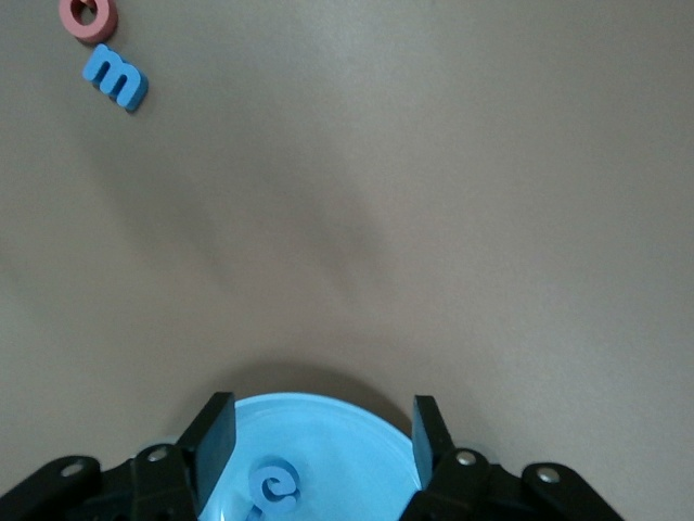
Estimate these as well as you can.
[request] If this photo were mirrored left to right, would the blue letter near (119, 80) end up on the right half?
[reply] yes
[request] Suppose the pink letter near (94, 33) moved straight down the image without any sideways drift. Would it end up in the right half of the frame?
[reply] no
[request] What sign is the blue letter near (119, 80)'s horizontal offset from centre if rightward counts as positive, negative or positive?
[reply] negative
